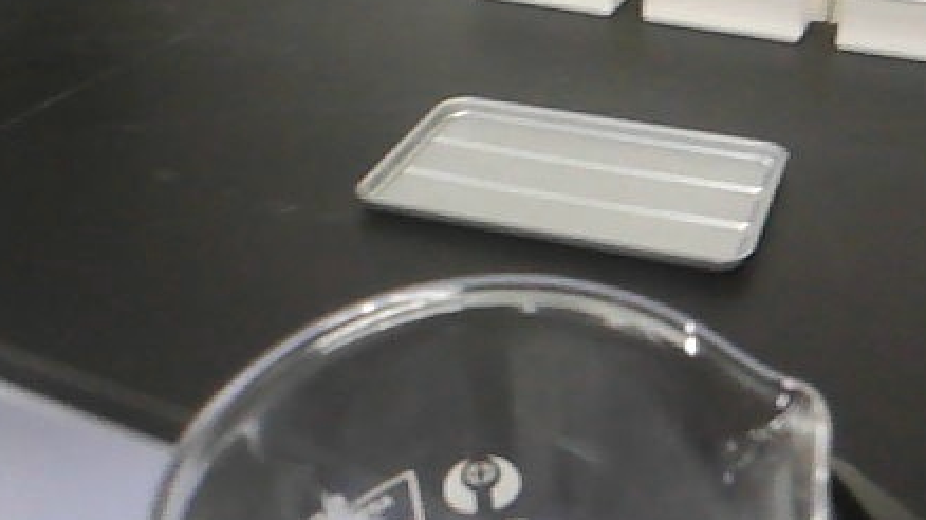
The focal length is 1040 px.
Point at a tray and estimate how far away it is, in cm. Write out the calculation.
Pixel: (667, 193)
Endpoints: (393, 150), (767, 209)
Size in pixels = sqrt((767 - 393)**2 + (209 - 150)**2) = 379 px
Actual size ~ 23.3 cm
Distance = focal length * actual size / size in pixels = 1040 * 23.3 / 379 = 63.9 cm
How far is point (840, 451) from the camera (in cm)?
44.7
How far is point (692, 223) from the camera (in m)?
0.587
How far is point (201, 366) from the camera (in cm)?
50.4
